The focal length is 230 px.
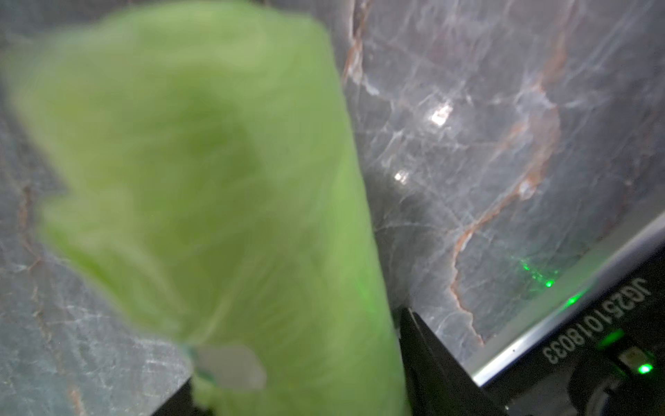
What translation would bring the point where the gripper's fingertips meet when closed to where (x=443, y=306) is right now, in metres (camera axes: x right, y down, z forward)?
(0.048, -0.009, 0.003)

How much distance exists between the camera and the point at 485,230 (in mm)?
84

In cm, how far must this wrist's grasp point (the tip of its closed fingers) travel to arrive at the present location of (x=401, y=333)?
2.9

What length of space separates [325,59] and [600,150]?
3.54 inches

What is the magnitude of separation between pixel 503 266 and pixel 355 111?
79 mm

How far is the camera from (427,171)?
0.077 meters

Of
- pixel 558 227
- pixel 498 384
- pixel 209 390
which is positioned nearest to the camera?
pixel 209 390

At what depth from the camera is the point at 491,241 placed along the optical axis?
8.6cm

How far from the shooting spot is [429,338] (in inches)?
3.01

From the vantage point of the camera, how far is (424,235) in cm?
8.6

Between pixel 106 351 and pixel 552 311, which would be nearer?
pixel 552 311

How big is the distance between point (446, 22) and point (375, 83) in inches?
0.88

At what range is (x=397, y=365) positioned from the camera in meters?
0.075

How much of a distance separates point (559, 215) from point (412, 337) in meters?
0.065

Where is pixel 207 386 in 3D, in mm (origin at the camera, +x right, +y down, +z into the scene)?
(-32, 46, 62)

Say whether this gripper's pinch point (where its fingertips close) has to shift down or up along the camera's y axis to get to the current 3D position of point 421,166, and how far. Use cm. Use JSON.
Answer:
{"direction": "up", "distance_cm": 6.1}

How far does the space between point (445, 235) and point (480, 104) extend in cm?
4.2

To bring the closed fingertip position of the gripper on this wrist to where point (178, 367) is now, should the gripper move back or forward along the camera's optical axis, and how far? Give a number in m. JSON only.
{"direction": "forward", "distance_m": 0.023}

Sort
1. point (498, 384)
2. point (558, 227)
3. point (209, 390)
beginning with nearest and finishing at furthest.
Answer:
point (209, 390) < point (558, 227) < point (498, 384)

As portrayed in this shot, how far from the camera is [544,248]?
0.284 feet

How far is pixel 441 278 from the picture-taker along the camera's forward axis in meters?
0.093

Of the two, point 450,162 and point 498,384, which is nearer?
point 450,162

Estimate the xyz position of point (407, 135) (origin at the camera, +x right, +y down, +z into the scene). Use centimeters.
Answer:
(2.5, -1.9, 7.3)

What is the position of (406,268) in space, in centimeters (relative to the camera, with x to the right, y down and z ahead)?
(3.1, 2.4, 9.1)

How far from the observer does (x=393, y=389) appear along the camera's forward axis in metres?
0.071

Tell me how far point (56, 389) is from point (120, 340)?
0.202 feet
